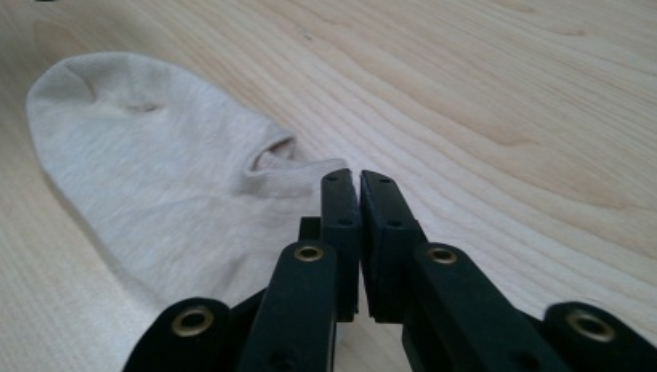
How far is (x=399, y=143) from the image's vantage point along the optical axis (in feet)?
0.570

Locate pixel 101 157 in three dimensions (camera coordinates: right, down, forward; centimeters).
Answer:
(-10.6, -1.3, 16.0)

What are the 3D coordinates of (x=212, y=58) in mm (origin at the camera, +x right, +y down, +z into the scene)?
(-69, -75, 205)

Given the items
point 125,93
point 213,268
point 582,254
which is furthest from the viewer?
point 125,93

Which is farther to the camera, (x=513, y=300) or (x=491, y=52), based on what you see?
(x=491, y=52)

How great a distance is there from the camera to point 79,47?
21.2 cm

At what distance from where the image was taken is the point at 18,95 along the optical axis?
19.3 cm

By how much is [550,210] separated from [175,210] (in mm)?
162

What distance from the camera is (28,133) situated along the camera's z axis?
0.180 m

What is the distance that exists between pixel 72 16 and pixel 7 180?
0.408 ft

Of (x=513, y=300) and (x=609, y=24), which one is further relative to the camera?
(x=609, y=24)

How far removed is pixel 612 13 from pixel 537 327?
25.1 centimetres

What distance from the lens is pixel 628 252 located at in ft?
0.477

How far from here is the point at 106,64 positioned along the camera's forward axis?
0.535 ft

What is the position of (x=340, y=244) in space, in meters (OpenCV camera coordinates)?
(0.003, 0.013, 0.079)

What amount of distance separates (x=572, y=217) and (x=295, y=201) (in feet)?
0.401

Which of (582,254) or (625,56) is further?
(625,56)

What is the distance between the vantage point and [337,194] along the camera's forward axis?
0.305 ft

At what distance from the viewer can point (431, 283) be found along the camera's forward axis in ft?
0.211

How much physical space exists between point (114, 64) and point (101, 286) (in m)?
0.102

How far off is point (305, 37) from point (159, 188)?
0.126 m

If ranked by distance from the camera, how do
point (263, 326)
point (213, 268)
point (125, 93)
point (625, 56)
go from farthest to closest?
point (625, 56) > point (125, 93) > point (213, 268) > point (263, 326)

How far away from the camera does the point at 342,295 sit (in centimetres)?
8.0
